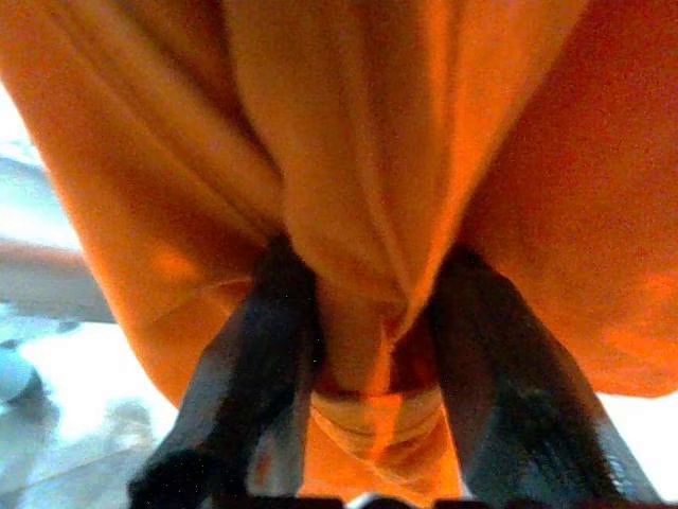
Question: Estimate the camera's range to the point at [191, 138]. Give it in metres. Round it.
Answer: around 0.07 m

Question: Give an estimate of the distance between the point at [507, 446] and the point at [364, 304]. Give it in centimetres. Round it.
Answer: around 3 cm

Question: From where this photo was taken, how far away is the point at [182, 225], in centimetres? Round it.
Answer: around 8 cm

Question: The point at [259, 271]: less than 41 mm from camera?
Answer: no

